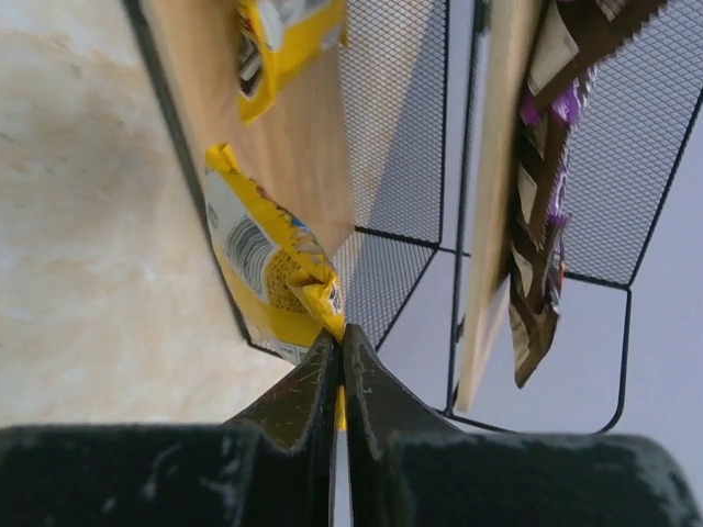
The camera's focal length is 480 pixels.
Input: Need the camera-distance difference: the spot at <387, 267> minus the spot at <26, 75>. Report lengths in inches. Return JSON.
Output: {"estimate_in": 9.1}
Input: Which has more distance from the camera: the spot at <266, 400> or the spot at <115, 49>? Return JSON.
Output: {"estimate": "spot at <115, 49>"}
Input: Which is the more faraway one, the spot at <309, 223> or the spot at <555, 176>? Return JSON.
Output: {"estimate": "spot at <309, 223>"}
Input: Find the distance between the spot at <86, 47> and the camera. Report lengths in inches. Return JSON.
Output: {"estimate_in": 7.9}
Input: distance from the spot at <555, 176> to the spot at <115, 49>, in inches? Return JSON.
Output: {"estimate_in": 7.8}
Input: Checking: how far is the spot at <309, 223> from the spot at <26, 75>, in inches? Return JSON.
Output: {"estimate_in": 8.3}
